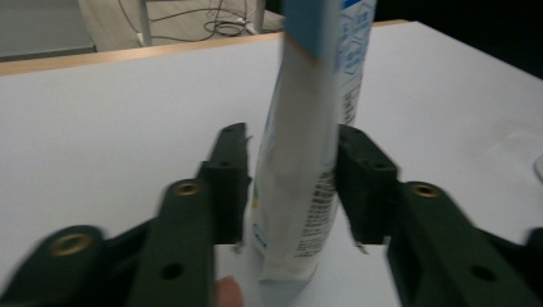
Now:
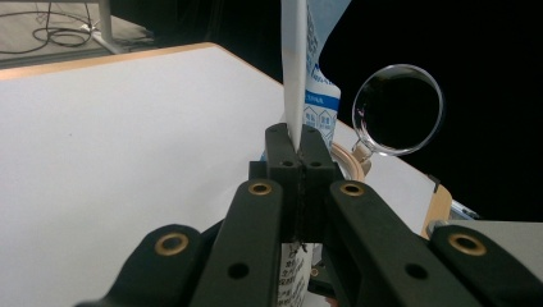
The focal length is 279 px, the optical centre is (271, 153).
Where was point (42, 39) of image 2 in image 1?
[210, 30]
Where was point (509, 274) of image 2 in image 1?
on the gripper
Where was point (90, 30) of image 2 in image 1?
[244, 22]
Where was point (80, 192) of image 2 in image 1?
[371, 124]
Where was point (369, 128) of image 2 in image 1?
out of view
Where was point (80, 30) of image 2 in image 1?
[236, 22]
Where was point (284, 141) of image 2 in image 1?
on the gripper
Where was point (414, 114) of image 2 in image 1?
out of view
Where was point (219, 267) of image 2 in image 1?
on the gripper
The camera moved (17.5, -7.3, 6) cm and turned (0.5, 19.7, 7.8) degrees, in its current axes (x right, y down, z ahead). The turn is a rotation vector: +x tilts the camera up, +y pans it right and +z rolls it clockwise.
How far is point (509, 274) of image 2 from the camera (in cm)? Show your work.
In image 1: it moves with the camera, so can't triangulate
Estimated depth ≈ 5.3 cm
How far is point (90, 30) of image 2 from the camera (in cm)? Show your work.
In image 1: (244, 22)
Lens distortion: small
Without the rotation = (244, 22) rotated by (-0.5, -19.7, -7.8) degrees = (120, 23)
Shift in x = 120 - 90 = 30 px
Pixels from centre = 120 - 271 = -151 px
Depth = (focal length * move right - pixels from centre * move ahead) / shift = (279 * 17.5 - (-151) * 6) / 30 = (4882.5 - (-906)) / 30 = 5788.5 / 30 = 192.9 cm
